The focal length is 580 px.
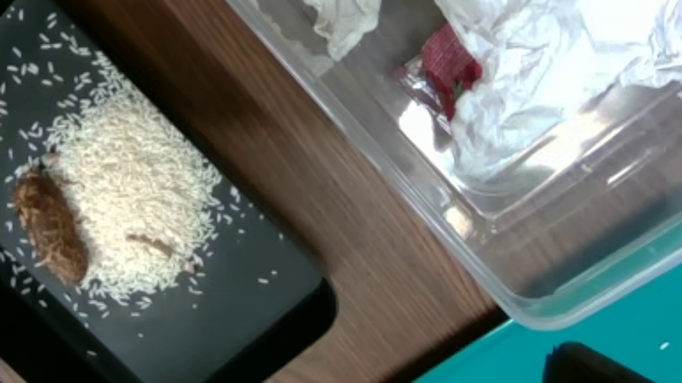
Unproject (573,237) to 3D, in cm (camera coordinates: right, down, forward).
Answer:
(13.1, 2.6, 34.5)

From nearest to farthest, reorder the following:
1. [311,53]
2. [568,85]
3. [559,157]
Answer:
[568,85] < [311,53] < [559,157]

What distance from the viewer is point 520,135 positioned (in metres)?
0.277

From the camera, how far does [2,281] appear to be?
0.355 m

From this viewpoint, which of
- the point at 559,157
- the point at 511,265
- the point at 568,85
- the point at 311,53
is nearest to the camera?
the point at 568,85

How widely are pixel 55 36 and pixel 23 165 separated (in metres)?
0.083

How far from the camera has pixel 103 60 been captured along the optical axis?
1.035ft

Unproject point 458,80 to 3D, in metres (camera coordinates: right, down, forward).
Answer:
(0.055, -0.053, 0.278)

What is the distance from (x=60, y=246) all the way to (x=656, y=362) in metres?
0.360

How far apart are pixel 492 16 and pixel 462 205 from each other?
0.118 m

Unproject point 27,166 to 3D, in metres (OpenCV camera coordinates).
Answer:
(-0.194, -0.015, 0.335)

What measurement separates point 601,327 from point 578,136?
0.116 m

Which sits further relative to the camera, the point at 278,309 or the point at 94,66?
the point at 278,309

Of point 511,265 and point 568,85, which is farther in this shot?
point 511,265

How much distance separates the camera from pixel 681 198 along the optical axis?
0.337m

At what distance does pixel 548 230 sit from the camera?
34.4 cm

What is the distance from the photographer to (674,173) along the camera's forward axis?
0.332 m

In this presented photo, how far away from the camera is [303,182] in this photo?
0.340 m

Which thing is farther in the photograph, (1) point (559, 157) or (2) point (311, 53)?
(1) point (559, 157)

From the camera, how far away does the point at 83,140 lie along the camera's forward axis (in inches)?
12.92

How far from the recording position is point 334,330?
36.6 cm

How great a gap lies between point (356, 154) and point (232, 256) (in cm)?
9.8

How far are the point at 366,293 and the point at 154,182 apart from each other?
0.477ft
